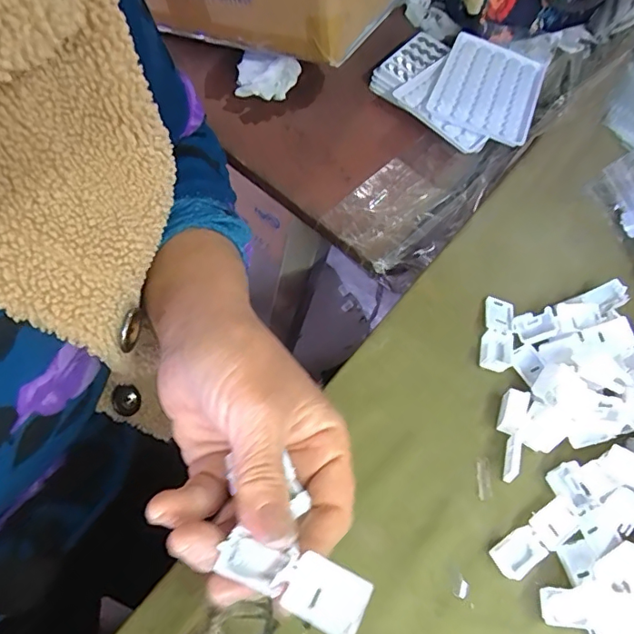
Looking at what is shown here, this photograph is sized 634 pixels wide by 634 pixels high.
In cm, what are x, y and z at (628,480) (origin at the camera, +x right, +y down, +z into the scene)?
(17.8, 9.4, 29.5)

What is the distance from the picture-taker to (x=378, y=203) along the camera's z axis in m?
0.44

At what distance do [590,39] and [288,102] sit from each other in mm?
374

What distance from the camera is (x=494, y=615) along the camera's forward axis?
27.4 cm

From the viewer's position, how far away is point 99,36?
0.682ft

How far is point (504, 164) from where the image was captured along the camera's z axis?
1.553 feet

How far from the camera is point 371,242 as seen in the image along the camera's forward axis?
432 millimetres

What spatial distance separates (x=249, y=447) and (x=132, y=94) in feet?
0.53

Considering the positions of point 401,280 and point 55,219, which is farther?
point 401,280

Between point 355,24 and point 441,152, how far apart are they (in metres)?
0.14

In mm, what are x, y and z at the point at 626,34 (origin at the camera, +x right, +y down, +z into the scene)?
(357, -326, 594)

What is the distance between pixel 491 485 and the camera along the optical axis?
1.000 feet

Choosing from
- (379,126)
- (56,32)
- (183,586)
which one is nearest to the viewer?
(56,32)

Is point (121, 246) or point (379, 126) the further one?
point (379, 126)

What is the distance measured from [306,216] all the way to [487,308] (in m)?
0.17

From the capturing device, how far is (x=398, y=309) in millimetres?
362

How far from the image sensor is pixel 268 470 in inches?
8.02

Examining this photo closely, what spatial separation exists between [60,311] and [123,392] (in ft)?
0.53

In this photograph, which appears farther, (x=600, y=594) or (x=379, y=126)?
(x=379, y=126)

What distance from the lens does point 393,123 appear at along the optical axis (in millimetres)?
504

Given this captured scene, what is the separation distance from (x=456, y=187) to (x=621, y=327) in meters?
0.20

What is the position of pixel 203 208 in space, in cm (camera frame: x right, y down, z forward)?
(-6.9, -6.5, 31.0)

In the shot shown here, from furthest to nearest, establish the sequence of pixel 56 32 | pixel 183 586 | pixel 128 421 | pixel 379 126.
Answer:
1. pixel 379 126
2. pixel 128 421
3. pixel 183 586
4. pixel 56 32
